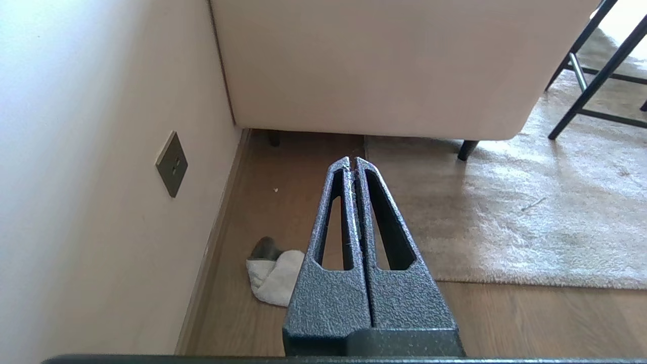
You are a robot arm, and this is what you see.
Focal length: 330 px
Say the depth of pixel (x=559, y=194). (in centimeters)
105.0 centimeters.
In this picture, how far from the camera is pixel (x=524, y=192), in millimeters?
1050 millimeters.
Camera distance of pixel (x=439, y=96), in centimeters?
88.0 centimeters.
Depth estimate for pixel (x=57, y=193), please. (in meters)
0.325 meters.
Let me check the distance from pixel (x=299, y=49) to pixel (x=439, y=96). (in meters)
0.389 meters.
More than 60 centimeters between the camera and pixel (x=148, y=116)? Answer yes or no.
No.
